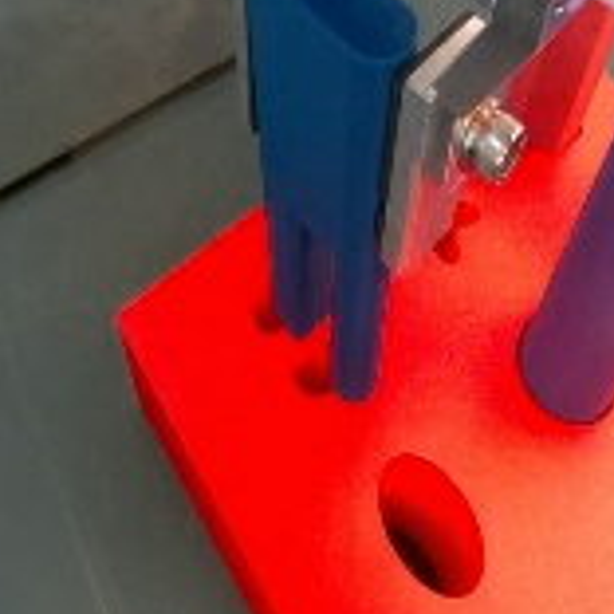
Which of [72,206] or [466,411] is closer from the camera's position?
[466,411]

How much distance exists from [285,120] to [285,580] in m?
0.10

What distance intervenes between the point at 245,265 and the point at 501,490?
0.11 meters

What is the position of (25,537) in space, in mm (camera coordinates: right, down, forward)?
(-106, 65, 232)

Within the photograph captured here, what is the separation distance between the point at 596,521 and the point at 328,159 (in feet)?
0.42

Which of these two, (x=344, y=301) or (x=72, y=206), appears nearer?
(x=344, y=301)

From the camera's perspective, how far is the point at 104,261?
0.945 feet

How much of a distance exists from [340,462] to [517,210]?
0.11 meters

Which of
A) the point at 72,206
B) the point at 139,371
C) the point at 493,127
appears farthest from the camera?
the point at 72,206

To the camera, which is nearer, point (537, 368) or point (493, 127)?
point (493, 127)

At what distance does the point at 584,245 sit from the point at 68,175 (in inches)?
9.64

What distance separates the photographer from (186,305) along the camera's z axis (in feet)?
0.73

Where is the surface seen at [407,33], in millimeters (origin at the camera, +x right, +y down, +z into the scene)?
(18, -37, 109)

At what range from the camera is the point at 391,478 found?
8.20 inches

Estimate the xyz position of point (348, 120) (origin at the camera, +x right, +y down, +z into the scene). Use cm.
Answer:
(0.8, -2.7, 11.6)

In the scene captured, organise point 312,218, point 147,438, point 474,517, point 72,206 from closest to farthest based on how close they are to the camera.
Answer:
point 312,218 → point 474,517 → point 147,438 → point 72,206

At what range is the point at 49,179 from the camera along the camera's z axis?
0.31m

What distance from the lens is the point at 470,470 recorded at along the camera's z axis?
0.20 metres

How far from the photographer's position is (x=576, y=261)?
0.573 feet

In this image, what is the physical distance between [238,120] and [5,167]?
0.388 feet

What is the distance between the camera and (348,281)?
5.80 inches

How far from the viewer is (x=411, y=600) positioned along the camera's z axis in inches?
7.10

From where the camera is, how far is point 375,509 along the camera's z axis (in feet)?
0.63
